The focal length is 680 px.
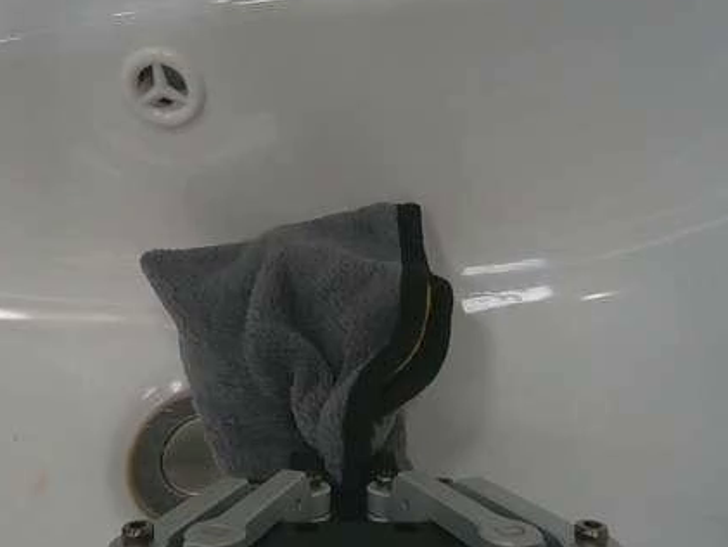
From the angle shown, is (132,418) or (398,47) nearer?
(398,47)

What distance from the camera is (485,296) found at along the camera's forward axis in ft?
0.829

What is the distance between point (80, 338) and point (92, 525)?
0.077m

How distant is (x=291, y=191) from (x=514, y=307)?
0.306 ft

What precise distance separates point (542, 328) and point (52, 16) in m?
0.201

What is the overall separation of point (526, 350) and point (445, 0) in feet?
0.406

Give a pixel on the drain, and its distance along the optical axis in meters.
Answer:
[170,450], 0.249 meters

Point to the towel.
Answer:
[282,347]

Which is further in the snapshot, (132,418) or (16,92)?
(132,418)

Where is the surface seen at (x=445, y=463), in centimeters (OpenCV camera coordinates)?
(2.8, 6.6, 23.4)

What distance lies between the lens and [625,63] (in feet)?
0.661

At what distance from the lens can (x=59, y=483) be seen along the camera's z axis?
24.2 cm

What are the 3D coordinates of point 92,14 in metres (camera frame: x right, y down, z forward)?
(-0.087, -0.083, 0.212)

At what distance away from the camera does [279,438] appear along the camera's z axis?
0.193 meters

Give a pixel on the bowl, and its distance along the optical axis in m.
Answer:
(626, 146), 0.216 m

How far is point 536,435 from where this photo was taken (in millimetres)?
238

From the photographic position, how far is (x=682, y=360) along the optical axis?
24.1 cm

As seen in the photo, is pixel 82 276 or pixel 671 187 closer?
pixel 671 187

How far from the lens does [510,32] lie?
20.1 centimetres

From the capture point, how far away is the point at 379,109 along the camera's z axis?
0.707 feet
